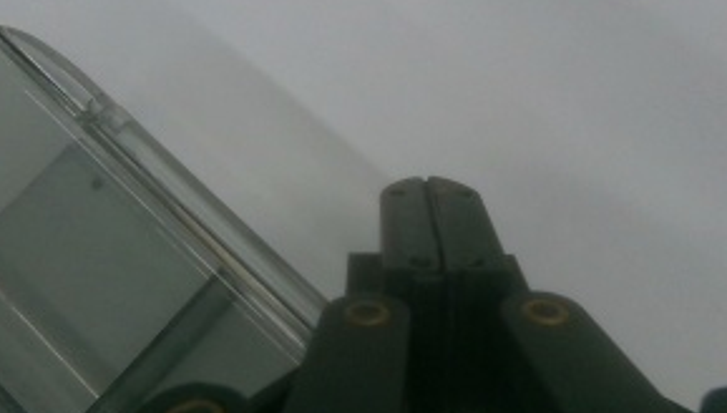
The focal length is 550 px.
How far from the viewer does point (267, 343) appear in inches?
4.97

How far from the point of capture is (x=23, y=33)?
156 mm

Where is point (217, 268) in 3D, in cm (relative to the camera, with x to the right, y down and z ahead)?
(-3.4, 1.5, 13.1)

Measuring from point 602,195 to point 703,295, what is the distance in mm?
36

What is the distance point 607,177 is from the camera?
146mm

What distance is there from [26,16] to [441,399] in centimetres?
15.7

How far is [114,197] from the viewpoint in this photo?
13.6 centimetres

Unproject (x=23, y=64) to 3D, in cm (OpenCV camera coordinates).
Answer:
(-9.3, -3.9, 15.0)

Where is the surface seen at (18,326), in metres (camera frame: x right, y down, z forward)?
(-0.080, 0.028, 0.129)

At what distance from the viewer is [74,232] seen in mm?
134

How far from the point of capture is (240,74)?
0.500ft

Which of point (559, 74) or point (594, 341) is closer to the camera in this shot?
point (594, 341)

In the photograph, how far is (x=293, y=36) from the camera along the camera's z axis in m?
0.154

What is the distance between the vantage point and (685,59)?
0.495 feet

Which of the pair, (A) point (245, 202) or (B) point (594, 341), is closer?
(B) point (594, 341)

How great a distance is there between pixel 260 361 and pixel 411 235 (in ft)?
0.185

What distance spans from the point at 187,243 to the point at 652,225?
12.0 cm

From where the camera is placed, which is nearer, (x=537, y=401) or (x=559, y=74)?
(x=537, y=401)

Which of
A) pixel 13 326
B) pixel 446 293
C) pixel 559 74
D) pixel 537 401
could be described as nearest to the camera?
pixel 537 401

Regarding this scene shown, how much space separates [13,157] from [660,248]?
0.169 m

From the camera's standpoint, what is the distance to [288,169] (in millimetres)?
148

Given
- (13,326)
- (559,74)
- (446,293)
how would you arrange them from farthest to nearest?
(559,74)
(13,326)
(446,293)
